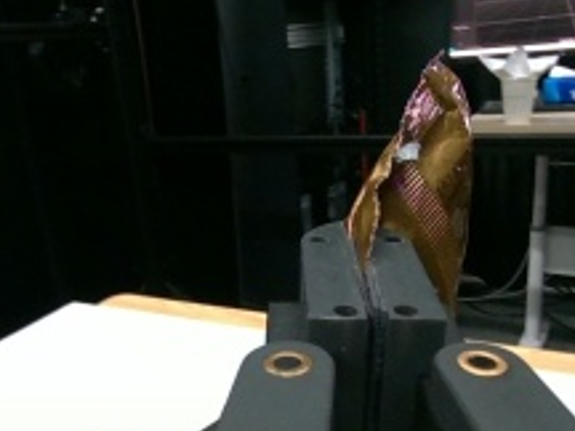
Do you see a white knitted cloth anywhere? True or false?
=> false
Tell me: the bag at (421, 176) or the point at (541, 134), which is nearer the camera? Don't guess: give absent if it isn't shown.
=> the bag at (421, 176)
